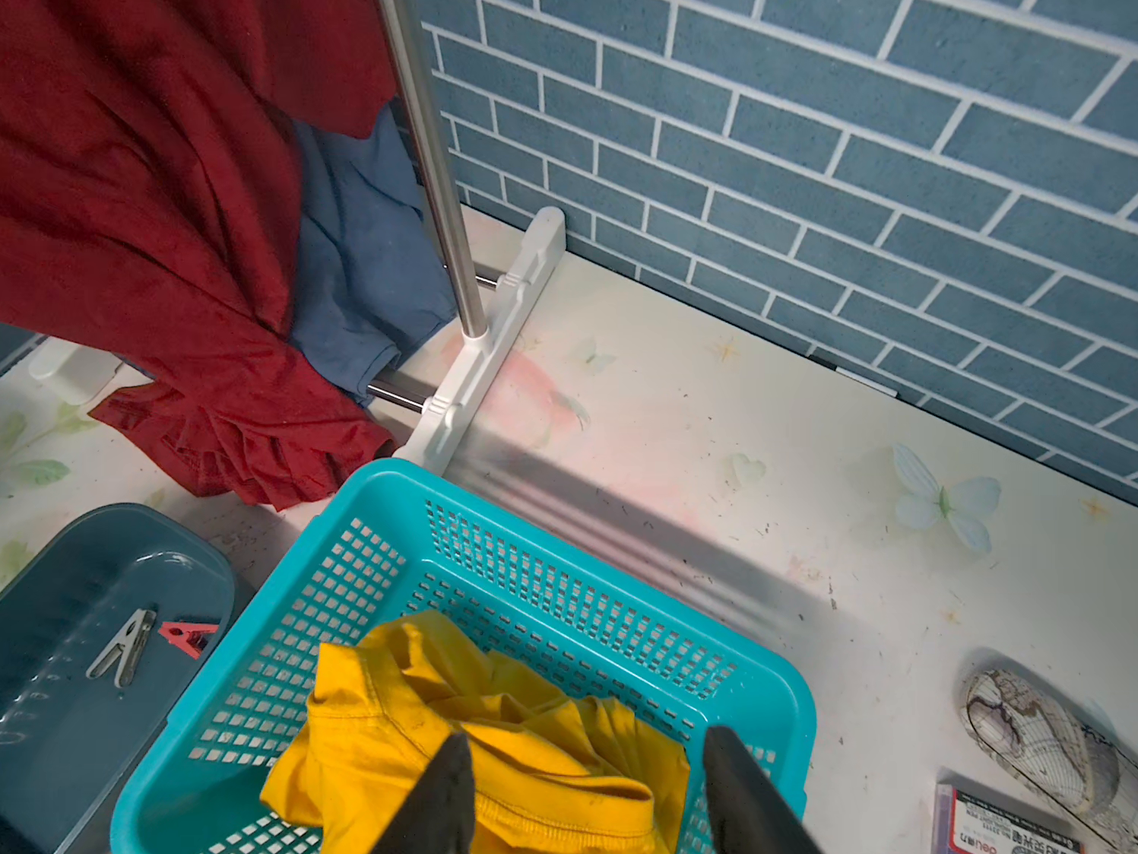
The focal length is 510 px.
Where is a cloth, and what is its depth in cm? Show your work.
Position in the image: (578, 772)
Edges: (284, 752), (685, 756)
Span in the image = sqrt((685 - 284)^2 + (756 - 752)^2) = 401 px
Actual span ≈ 27.8 cm
Depth = focal length * actual span / span in the image = 510 * 27.8 / 401 = 35.4 cm
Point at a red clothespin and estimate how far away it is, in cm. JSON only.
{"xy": [187, 636], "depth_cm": 41.4}
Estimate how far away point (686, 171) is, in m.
0.49
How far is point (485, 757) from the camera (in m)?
0.31
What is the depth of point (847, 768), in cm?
39.8
